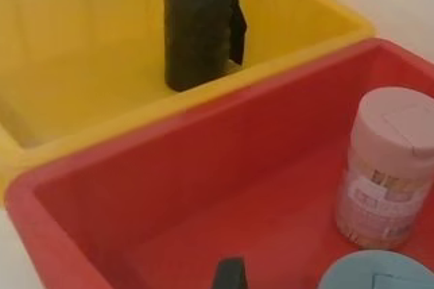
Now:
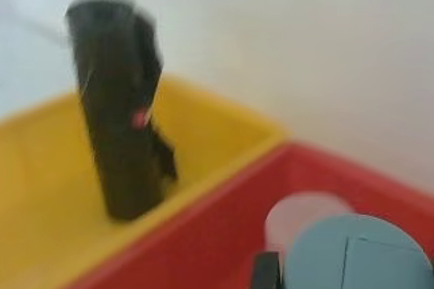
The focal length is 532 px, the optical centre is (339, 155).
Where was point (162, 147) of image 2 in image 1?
[239, 19]
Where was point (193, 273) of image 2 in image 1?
[259, 152]
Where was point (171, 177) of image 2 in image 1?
[238, 56]
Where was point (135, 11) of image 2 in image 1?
out of view
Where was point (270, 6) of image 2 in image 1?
out of view
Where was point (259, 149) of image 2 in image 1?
[346, 38]
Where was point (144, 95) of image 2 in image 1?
out of view
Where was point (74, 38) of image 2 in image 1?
out of view
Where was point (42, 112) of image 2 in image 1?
out of view
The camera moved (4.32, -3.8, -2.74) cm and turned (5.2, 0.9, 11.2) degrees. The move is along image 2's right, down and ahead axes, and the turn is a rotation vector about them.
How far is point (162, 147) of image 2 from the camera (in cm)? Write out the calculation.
Match in image 1: (239, 19)
Lens distortion: small
Corrected for the turn = (239, 19) rotated by (-5.2, -0.9, -11.2) degrees = (213, 91)
Shift in y = 91 - 147 = -56 px
Pixels from centre = 91 - 155 = -64 px
Depth = (focal length * move down - pixels from centre * move ahead) / shift = (532 * (-3.8) - (-64) * (-2.74)) / (-56) = (-2021.6 - 175.36) / (-56) = -2196.96 / (-56) = 39.2 cm
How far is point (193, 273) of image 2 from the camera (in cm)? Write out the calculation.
Match in image 1: (259, 152)
Lens distortion: small
Corrected for the turn = (259, 152) rotated by (-5.2, -0.9, -11.2) degrees = (256, 217)
Shift in x = 256 - 193 = 63 px
Pixels from centre = 256 - 339 = -83 px
Depth = (focal length * move right - pixels from centre * move ahead) / shift = (532 * 4.32 - (-83) * (-2.74)) / 63 = (2298.24 - 227.42) / 63 = 2070.82 / 63 = 32.9 cm
